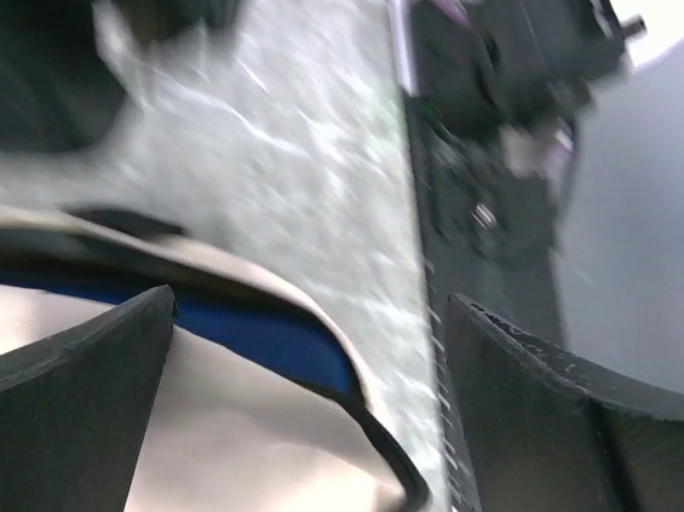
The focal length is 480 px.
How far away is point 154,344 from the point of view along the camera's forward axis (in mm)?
132

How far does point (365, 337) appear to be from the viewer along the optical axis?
33.6cm

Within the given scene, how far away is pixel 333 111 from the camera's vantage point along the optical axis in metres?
0.351

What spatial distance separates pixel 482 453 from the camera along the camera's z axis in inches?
4.47

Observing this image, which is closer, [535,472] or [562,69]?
[535,472]

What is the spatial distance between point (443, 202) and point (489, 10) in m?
0.141

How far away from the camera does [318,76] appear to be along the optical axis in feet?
1.149

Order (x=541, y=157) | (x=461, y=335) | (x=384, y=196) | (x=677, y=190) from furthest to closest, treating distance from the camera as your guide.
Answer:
1. (x=677, y=190)
2. (x=541, y=157)
3. (x=384, y=196)
4. (x=461, y=335)

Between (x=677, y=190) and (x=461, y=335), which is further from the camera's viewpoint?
(x=677, y=190)

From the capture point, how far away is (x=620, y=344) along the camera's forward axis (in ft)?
1.323

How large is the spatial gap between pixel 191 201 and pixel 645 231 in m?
0.390

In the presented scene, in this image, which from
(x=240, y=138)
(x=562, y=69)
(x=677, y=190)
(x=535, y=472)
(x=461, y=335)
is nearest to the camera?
(x=535, y=472)

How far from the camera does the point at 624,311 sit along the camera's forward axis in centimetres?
41.0

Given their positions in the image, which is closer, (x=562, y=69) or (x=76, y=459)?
(x=76, y=459)

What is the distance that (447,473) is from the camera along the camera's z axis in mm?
342

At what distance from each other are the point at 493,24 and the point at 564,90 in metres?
0.054

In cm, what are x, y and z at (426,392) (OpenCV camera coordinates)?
(6.1, 9.9, 34.5)

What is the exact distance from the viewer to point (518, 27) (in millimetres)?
253

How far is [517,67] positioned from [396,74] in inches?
5.18

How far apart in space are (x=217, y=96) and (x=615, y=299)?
1.186 feet

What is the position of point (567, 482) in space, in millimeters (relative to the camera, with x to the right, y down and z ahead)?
(35, 35, 74)

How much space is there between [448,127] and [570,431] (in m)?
0.322

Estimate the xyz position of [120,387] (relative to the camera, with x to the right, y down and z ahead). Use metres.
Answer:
(-0.052, 0.031, 0.110)
